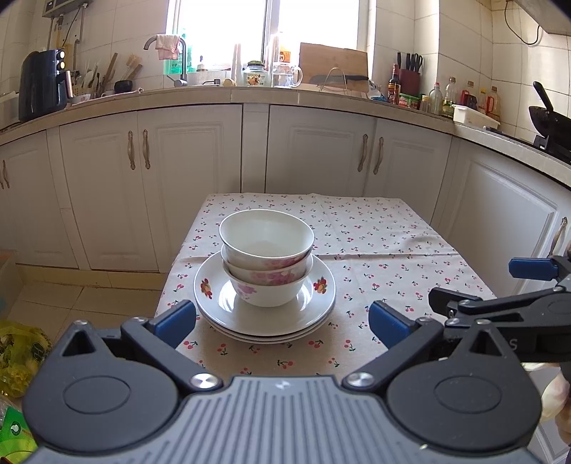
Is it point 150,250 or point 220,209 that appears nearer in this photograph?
point 220,209

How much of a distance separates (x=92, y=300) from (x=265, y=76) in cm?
132.5

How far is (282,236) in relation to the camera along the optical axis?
341 mm

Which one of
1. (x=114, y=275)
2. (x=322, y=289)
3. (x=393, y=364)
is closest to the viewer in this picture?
(x=393, y=364)

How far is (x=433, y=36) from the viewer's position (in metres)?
0.898

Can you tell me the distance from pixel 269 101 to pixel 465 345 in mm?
833

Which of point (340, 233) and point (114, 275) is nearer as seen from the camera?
point (340, 233)

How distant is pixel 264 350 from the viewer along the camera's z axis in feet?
0.965

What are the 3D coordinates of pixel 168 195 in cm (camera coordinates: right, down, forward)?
(-42.0, -16.2, 91.3)

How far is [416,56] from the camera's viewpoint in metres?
1.043

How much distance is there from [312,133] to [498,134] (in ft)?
2.242

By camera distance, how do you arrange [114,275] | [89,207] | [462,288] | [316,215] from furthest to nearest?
[114,275], [89,207], [316,215], [462,288]

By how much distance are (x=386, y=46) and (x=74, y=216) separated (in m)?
1.761

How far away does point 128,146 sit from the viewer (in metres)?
0.792

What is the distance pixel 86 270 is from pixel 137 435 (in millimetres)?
1354

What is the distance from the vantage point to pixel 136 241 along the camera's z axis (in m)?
0.990

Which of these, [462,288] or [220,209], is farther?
[220,209]

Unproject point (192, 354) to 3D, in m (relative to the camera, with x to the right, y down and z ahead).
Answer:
(-0.105, 0.133, 0.278)

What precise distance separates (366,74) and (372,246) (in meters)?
1.061

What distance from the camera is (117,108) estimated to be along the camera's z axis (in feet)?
2.247

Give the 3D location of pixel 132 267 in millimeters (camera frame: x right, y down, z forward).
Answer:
(-669, 125, 1053)

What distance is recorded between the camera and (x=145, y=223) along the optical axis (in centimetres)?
95.5

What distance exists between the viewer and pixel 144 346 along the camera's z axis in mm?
72
